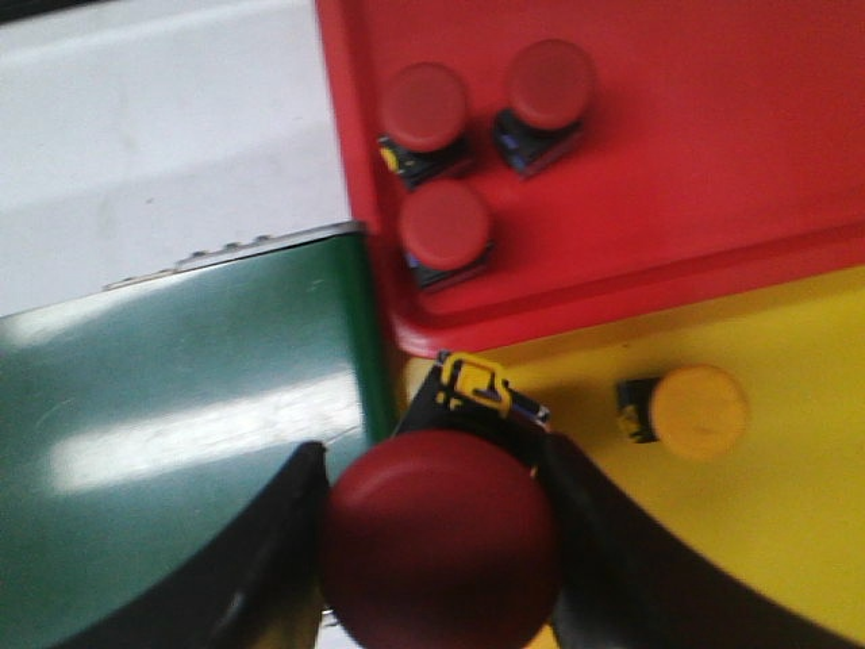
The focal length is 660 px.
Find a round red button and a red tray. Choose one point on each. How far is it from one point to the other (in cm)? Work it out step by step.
Round red button: pixel (425, 104), depth ≈ 28.0 cm
Red tray: pixel (712, 181), depth ≈ 34.6 cm
Offset across the image ≈ 15.0 cm
Depth offset = 34.6 − 28.0 = 6.6 cm
Straight-line distance = √(offset across the image² + depth offset²) = √(15.0² + 6.6²) = 16.4 cm
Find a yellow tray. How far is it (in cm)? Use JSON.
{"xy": [773, 510], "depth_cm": 32.9}
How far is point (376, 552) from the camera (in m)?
0.094
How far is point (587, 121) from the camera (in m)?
0.353
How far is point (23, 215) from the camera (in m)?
0.362
